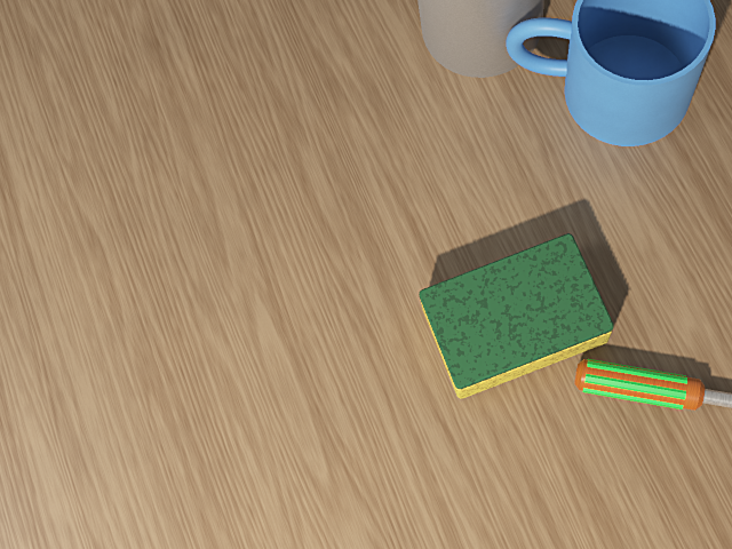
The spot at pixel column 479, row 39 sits 0.634 metres from the camera.
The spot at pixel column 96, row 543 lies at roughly 0.619 metres from the camera.
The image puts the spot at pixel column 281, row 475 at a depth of 0.618 metres.
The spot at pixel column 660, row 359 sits 0.612 metres from the camera.
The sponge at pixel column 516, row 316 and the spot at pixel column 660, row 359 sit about 0.089 metres from each other.
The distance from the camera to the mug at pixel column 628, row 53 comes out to 0.667 metres.
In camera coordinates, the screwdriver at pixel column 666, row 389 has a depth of 0.588 metres.
